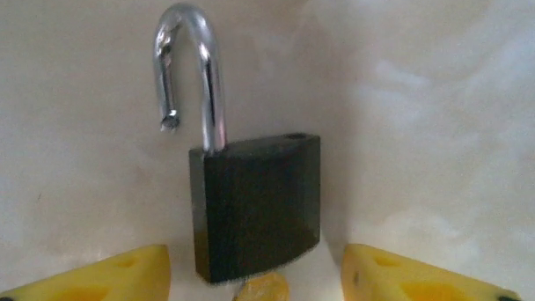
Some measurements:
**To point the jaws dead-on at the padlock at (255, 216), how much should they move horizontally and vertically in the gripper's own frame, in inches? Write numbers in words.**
left zero inches; up one inch

